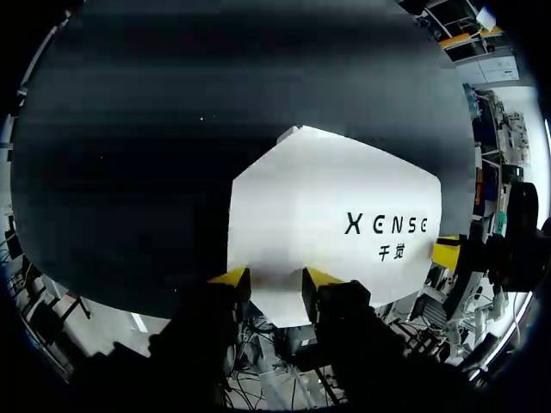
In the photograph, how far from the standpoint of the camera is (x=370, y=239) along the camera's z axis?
0.413 ft

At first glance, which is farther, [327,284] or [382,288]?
[382,288]

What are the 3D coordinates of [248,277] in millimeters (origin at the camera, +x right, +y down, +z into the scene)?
(-18, 48, 108)

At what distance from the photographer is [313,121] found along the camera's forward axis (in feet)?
0.473

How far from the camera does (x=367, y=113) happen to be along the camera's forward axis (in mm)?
158

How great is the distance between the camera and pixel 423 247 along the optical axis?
0.147m

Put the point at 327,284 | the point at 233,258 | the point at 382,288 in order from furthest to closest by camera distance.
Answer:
1. the point at 382,288
2. the point at 233,258
3. the point at 327,284

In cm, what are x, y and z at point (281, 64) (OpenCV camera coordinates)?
(0.4, -12.5, 13.0)

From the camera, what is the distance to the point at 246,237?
10.8cm

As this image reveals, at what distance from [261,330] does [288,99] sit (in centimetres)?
111.6

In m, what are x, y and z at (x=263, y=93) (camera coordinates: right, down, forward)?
(-0.011, -0.089, 0.130)

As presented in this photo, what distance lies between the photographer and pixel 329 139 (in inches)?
4.29

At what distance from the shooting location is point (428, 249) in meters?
0.150

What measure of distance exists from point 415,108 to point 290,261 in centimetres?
27.0

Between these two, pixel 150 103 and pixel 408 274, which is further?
pixel 408 274

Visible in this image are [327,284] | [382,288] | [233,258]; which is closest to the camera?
[327,284]

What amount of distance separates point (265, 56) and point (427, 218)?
22.8 centimetres

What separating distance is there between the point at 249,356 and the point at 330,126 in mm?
1136

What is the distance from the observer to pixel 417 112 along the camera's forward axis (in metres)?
0.183

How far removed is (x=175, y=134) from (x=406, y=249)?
22.7 centimetres

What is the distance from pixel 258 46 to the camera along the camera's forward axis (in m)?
0.121

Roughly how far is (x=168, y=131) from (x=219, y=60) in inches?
2.97

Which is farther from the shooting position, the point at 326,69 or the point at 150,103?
the point at 326,69
